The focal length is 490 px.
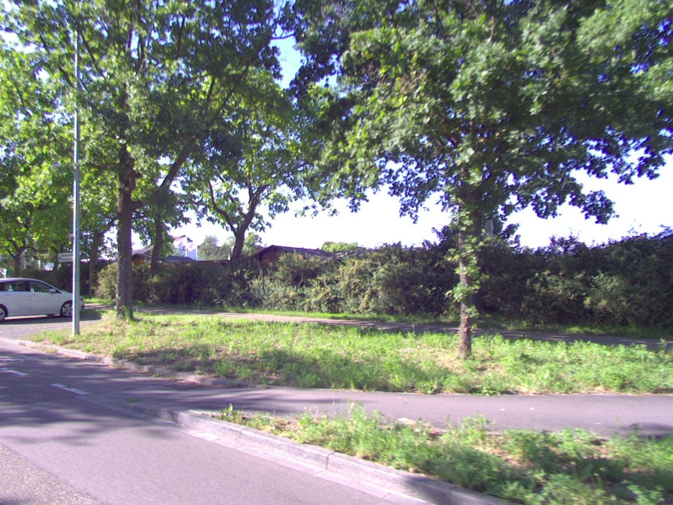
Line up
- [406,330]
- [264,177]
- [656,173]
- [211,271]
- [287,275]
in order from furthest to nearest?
[211,271] → [287,275] → [264,177] → [656,173] → [406,330]

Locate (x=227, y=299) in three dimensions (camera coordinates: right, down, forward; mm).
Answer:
(-4795, 2000, 20782)

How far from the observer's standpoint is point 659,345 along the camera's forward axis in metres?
10.5

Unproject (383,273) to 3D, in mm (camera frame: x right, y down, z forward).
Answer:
(1570, 702, 17131)

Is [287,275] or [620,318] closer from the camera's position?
[620,318]

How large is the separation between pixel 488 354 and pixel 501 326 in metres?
6.04

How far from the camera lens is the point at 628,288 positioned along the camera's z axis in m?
12.9

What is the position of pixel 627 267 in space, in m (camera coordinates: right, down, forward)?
(7.37, 0.39, 13.49)

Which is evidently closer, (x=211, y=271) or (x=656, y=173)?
(x=656, y=173)

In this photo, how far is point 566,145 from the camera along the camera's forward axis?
7.89 meters

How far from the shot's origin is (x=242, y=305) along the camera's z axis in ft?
65.6

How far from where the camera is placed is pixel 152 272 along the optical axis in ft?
84.3

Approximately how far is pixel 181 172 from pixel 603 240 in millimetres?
11694

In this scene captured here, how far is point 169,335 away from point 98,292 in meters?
20.2

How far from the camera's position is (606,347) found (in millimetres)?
9875

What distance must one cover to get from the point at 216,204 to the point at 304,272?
6143 millimetres

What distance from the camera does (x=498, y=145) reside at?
27.0 ft

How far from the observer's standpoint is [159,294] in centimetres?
2376

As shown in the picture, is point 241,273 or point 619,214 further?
point 241,273

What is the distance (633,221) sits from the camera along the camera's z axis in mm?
14893

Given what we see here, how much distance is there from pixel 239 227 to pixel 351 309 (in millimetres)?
9458

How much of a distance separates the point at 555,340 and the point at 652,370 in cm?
448

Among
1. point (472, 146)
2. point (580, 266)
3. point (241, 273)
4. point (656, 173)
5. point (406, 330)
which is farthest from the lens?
point (241, 273)
